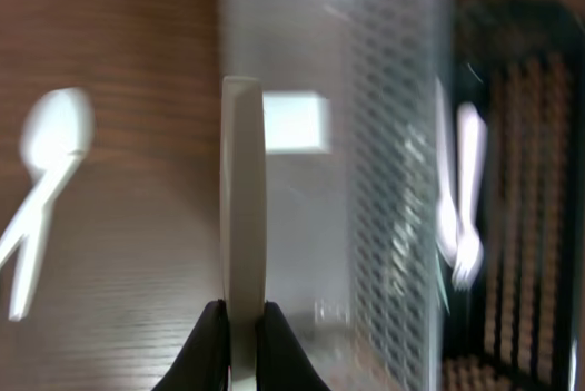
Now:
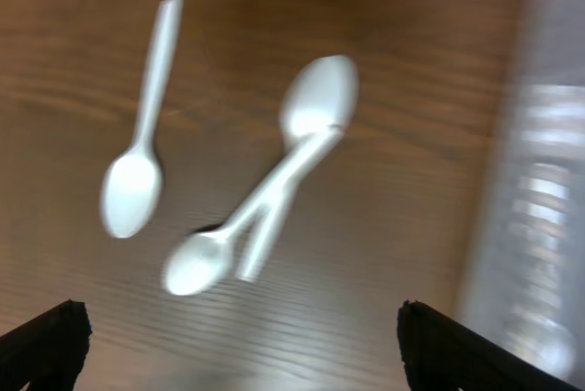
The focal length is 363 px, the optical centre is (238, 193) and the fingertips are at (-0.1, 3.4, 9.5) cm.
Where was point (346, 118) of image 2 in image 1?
[87, 143]
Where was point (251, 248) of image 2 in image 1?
[18, 283]
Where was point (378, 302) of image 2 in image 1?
[165, 308]
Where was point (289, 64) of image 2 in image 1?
[20, 99]
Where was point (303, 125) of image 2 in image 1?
[44, 156]
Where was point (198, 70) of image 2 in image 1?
out of view
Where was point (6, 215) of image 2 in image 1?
out of view
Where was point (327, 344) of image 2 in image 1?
[123, 361]
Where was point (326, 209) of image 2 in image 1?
[87, 229]
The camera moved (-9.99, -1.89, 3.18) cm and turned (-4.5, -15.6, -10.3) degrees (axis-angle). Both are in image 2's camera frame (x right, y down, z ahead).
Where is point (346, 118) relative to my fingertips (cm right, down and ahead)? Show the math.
Same point in image 1: (87, 143)
Lens distortion: small
Without the rotation = (87, 143) rotated by (4.5, 15.6, 10.3) degrees = (205, 102)
Parallax in x = 205 − 346 = -141 px
Pixels from centre = 205 − 238 = -33 px
Depth = (focal length × move right − pixels from centre × move ahead) ÷ parallax = (363 × (-9.99) − (-33) × 3.18) ÷ (-141) = (-3626.37 − (-104.94)) ÷ (-141) = -3521.43 ÷ (-141) = 25.0 cm
Right of the camera = (x − centre x) × depth ÷ focal length = (346 − 238) × 25.0 ÷ 363 = 7.4 cm
Down from the camera = (y − centre y) × depth ÷ focal length = (118 − 193) × 25.0 ÷ 363 = -5.2 cm
From the fingertips = (right, down, depth) − fingertips = (7.4, -5.2, 25.0) − (-0.1, 3.4, 9.5) = (7.5, -8.6, 15.5) cm
Between the fingers? no
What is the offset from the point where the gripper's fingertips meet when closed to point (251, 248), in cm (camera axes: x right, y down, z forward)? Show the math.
Same point in image 1: (18, 283)
Lens distortion: small
Without the rotation = (18, 283) rotated by (4.5, 15.6, 10.3) degrees = (130, 217)
Parallax in x = 130 − 251 = -121 px
Pixels from centre = 130 − 238 = -108 px
Depth = (focal length × move right − pixels from centre × move ahead) ÷ parallax = (363 × (-9.99) − (-108) × 3.18) ÷ (-121) = (-3626.37 − (-343.44)) ÷ (-121) = -3282.93 ÷ (-121) = 27.1 cm
Right of the camera = (x − centre x) × depth ÷ focal length = (251 − 238) × 27.1 ÷ 363 = 1.0 cm
Down from the camera = (y − centre y) × depth ÷ focal length = (248 − 193) × 27.1 ÷ 363 = 4.1 cm
From the fingertips = (right, down, depth) − fingertips = (1.0, 4.1, 27.1) − (-0.1, 3.4, 9.5) = (1.1, 0.7, 17.6) cm
Between the fingers? no
